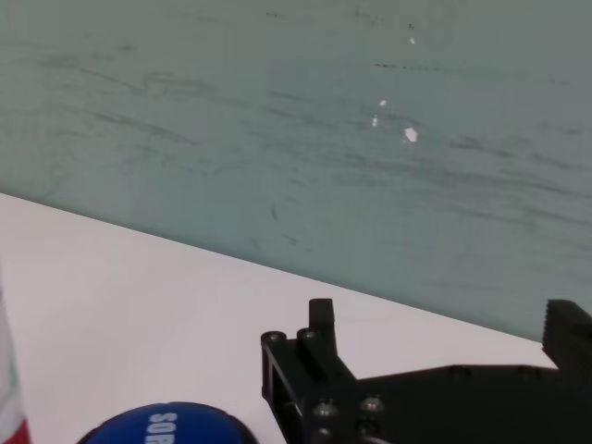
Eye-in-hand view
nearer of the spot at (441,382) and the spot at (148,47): spot at (441,382)
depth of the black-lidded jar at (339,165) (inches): Not in the image.
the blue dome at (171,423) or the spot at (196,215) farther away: spot at (196,215)
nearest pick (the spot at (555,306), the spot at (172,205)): spot at (555,306)
